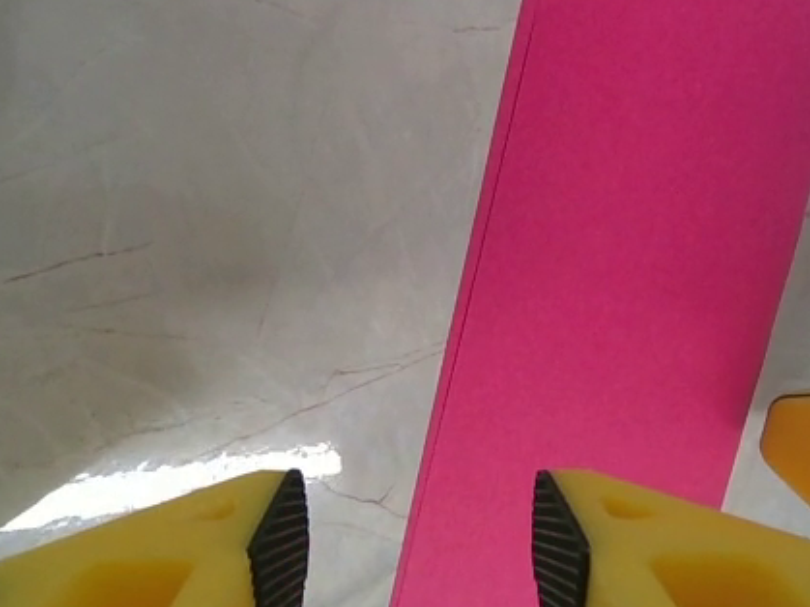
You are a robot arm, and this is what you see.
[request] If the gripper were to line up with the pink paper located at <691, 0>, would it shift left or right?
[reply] Right.
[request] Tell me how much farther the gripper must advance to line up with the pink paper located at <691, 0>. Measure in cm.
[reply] About 8.4 cm.
